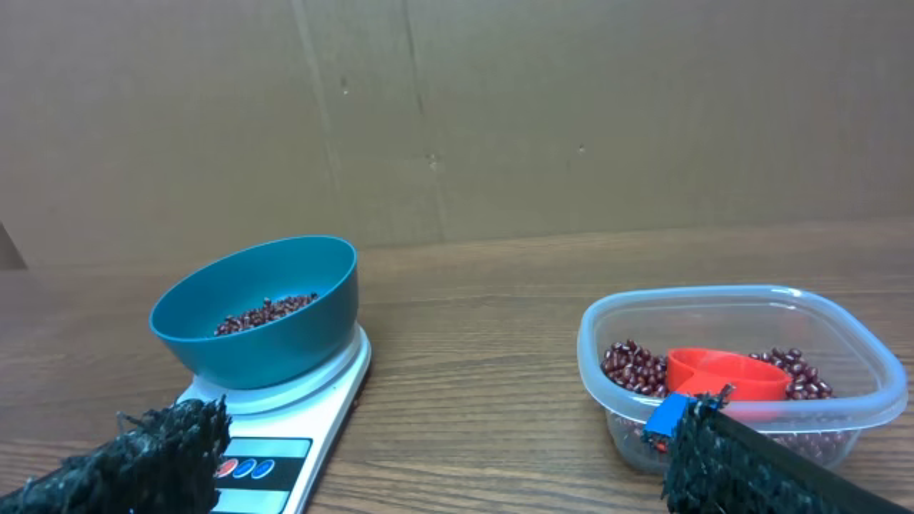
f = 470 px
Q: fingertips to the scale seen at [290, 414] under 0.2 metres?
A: No.
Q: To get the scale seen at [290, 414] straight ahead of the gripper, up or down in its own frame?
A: Down.
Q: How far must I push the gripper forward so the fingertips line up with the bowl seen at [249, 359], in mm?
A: About 195 millimetres.
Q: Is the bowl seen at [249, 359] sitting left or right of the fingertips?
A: Left.
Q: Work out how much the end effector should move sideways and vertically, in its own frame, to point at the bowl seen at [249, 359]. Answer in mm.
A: Left 146 millimetres, then down 132 millimetres.
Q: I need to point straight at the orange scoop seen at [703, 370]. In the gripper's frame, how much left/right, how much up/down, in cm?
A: Right 14.6 centimetres, then down 10.3 centimetres.
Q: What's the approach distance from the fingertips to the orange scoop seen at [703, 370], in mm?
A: About 147 millimetres.
